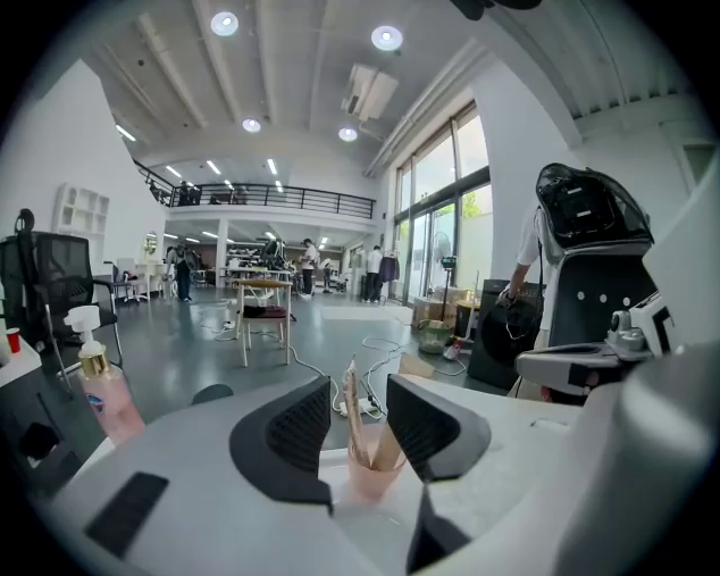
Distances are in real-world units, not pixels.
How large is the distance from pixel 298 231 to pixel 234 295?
3.27 metres

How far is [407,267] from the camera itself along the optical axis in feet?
14.27

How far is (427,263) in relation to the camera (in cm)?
357.3

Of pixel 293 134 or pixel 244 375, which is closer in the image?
pixel 244 375

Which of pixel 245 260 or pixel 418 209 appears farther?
pixel 245 260

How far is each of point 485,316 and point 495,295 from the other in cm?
18.3

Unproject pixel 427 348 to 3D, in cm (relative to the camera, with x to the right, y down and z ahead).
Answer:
(76.0, 67.8, 180.1)

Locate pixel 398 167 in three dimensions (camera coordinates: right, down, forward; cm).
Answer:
(120.0, -380.4, 471.3)

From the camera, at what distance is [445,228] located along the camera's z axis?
10.127ft

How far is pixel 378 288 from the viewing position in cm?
510.8

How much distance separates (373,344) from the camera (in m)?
1.89

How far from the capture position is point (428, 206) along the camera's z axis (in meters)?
3.48

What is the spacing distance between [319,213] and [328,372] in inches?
200.40

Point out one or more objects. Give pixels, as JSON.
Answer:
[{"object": "cup", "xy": [368, 472]}]

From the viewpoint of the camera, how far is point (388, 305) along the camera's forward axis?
4.46 metres

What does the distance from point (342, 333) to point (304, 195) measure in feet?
16.23

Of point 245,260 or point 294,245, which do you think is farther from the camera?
point 294,245

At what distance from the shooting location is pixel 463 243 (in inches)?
106.18
